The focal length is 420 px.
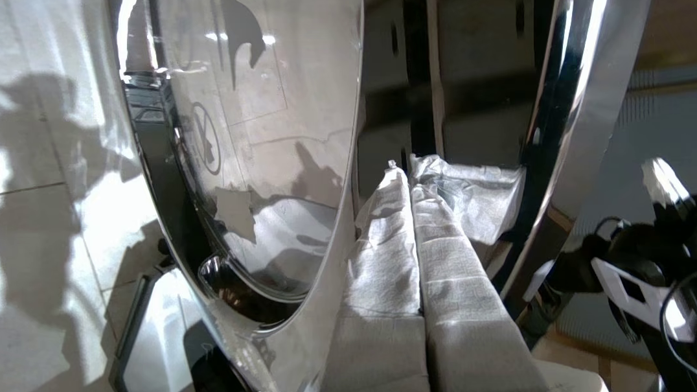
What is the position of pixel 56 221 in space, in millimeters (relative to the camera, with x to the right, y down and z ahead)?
(-492, 43, 729)

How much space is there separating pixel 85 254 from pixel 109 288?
2.72 inches

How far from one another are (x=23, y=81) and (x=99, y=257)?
0.992 ft

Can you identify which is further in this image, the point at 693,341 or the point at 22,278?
the point at 22,278

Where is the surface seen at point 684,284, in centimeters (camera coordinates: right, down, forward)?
(39.1, 10.2, 46.5)

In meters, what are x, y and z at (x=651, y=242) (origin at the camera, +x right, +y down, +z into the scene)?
(0.373, 0.056, 0.497)

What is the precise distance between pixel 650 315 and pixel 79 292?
879 mm

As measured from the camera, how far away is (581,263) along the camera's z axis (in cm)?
57.9

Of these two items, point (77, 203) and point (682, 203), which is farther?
point (77, 203)

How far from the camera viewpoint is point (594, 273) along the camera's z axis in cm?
56.9

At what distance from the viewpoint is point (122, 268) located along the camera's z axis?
761mm

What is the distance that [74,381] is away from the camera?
0.73m

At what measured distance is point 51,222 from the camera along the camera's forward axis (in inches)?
28.60

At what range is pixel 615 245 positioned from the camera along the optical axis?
530 mm

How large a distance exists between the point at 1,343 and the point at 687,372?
3.275 ft

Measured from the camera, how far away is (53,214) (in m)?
0.73

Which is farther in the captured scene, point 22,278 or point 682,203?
point 22,278

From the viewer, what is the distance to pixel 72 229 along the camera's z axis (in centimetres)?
74.0

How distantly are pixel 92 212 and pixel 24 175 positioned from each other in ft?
0.35

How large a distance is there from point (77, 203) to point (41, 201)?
5.0 centimetres

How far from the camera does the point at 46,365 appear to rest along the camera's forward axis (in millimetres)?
712
